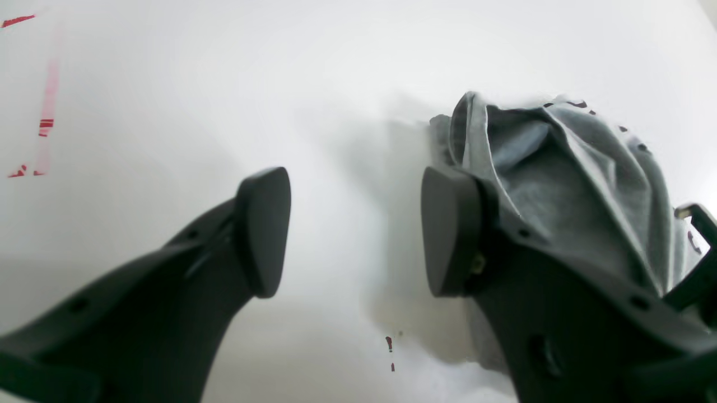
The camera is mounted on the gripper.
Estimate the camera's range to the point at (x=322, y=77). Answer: 29.4 centimeters
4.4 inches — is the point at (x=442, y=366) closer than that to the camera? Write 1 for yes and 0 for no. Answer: 0
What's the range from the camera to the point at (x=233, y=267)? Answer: 8.3 centimeters
